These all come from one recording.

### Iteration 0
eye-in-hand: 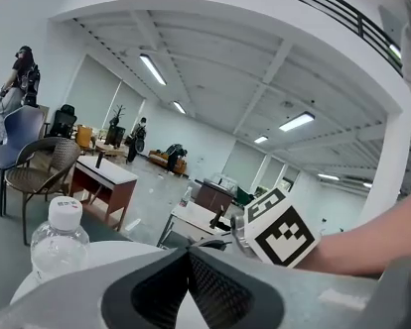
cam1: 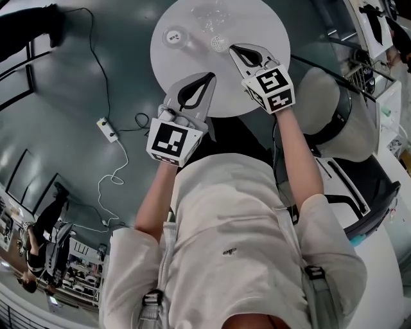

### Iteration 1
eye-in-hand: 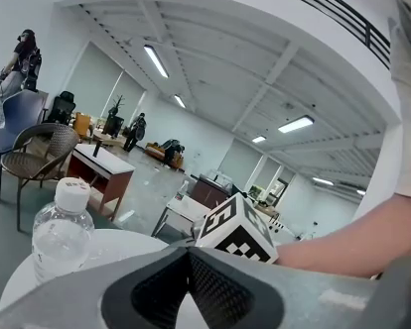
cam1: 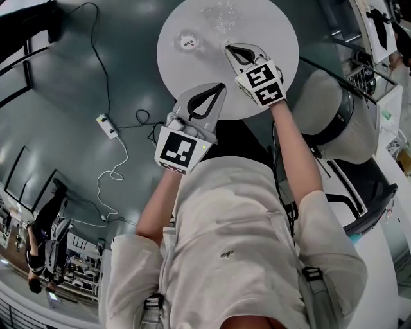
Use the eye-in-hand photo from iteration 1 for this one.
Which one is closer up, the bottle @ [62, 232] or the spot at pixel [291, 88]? The bottle @ [62, 232]
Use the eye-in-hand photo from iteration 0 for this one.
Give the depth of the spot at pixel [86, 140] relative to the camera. 3.06 m
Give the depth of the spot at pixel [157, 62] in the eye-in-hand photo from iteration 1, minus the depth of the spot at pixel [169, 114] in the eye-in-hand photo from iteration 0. -2.07 m
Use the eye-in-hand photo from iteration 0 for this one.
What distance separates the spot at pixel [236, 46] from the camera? 1.93 m
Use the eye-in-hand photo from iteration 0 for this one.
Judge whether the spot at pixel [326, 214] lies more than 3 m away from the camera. Yep
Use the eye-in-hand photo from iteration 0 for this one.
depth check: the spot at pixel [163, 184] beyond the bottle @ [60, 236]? Yep
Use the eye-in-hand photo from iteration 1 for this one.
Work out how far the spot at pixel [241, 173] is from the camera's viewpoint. 4.98 m
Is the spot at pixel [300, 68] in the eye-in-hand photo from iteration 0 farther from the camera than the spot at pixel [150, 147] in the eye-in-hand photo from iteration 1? Nope
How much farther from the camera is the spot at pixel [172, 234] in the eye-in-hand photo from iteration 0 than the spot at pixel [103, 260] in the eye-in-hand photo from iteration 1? 1.21 m
